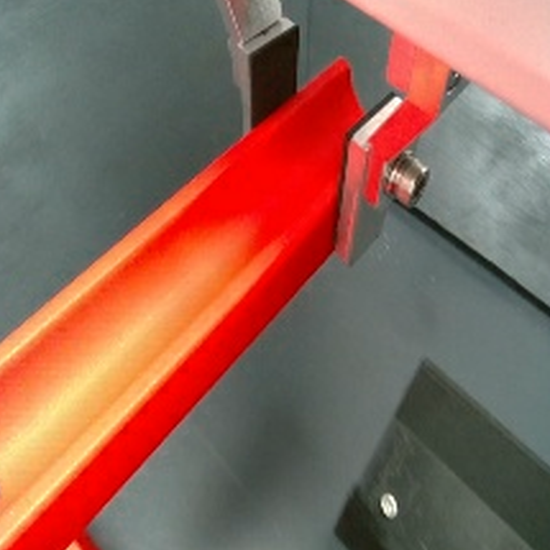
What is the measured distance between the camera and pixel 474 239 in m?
0.360

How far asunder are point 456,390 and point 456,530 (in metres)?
0.069

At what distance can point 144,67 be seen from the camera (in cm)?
33.7

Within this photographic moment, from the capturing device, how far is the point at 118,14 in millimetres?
325

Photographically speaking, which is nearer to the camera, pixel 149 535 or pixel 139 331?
pixel 139 331

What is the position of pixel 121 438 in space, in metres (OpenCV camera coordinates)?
(-0.037, 0.030, 0.097)

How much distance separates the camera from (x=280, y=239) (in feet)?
0.390

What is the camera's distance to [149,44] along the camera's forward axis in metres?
0.339

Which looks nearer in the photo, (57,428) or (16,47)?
(57,428)

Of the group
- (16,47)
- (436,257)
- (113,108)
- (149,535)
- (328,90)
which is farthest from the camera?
(436,257)

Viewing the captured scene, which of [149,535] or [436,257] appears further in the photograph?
[436,257]

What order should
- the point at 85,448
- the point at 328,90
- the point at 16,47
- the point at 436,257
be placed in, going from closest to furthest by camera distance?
the point at 85,448 < the point at 328,90 < the point at 16,47 < the point at 436,257

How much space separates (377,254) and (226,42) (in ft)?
0.678

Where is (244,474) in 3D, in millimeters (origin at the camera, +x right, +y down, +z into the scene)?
(-22, 106, 284)

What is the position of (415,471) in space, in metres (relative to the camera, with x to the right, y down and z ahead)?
(0.099, 0.103, 0.277)

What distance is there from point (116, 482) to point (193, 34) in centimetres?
32.8

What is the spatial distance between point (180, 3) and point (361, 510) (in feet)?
1.095

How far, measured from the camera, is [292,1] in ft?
1.375

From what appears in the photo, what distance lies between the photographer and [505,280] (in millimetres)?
357

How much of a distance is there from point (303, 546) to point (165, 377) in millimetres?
205

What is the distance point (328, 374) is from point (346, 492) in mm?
68

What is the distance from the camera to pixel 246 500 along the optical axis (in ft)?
0.906

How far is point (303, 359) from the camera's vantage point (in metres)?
0.324
